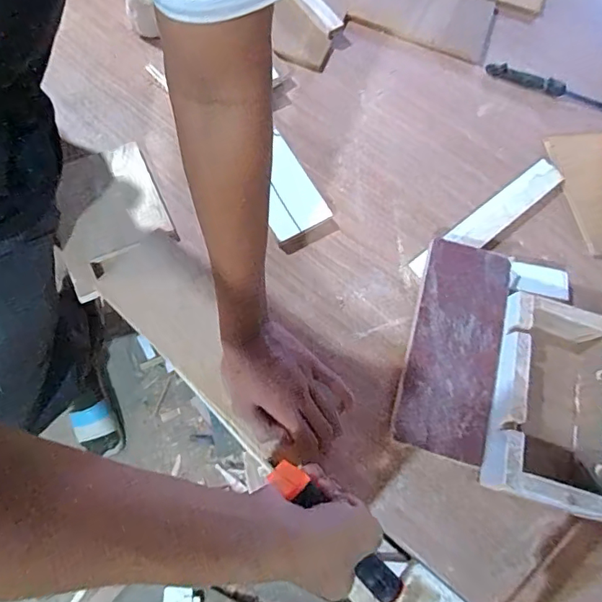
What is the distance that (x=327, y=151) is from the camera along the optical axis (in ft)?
2.12

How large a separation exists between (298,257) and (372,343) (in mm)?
133

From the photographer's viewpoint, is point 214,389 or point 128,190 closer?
point 214,389

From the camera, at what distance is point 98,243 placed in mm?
544

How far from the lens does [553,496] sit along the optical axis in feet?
1.64

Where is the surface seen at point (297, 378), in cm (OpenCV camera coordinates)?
(-0.6, 7.5, 48.8)

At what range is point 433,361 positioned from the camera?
554 mm

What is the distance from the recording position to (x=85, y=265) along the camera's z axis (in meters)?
0.53

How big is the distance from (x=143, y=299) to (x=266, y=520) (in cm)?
28.0

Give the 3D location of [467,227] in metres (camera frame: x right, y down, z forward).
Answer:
(0.205, -0.095, 0.633)

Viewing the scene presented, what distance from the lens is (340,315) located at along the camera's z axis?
58.3 cm

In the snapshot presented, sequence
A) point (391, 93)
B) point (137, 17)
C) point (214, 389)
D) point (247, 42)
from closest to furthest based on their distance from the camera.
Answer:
point (247, 42) < point (214, 389) < point (137, 17) < point (391, 93)

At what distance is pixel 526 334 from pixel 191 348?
1.162ft

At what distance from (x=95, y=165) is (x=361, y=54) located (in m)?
0.42

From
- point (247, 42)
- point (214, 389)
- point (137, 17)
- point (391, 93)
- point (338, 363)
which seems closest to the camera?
point (247, 42)

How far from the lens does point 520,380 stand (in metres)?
0.53

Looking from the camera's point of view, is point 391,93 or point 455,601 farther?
point 391,93

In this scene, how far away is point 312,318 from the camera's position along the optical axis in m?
0.57

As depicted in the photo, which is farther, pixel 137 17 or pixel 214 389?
pixel 137 17

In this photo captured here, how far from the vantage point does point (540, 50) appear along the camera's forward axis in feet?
2.49

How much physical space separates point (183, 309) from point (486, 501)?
373mm

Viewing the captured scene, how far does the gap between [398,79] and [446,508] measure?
1.864 feet

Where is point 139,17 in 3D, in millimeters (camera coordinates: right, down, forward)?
(-224, -394, 628)
